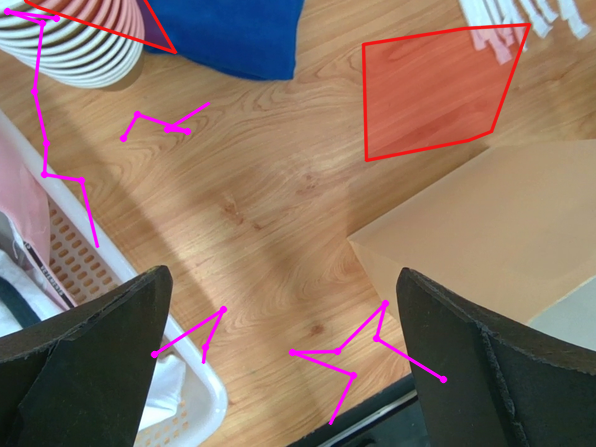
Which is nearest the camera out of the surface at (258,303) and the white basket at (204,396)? the white basket at (204,396)
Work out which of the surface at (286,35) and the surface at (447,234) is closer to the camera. the surface at (447,234)
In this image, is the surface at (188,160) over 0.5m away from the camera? no
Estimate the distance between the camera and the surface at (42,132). about 0.384m
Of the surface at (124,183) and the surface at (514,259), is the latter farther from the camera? no
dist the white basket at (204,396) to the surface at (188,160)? about 0.232m
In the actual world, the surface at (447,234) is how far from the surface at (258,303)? about 0.222m
